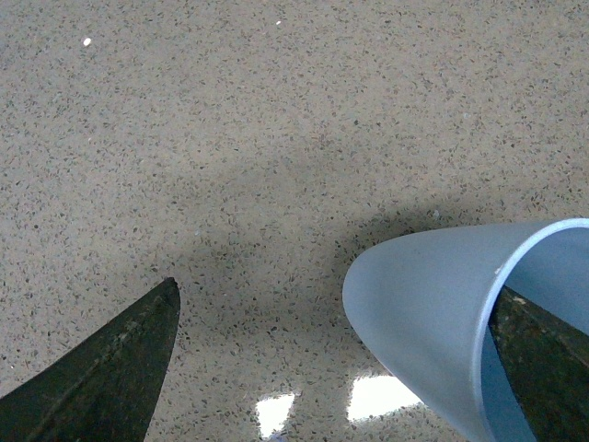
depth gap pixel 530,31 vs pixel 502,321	15.7 cm.
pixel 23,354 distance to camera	21.1 cm.
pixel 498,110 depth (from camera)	23.6 cm.
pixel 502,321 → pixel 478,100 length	19.4 cm.
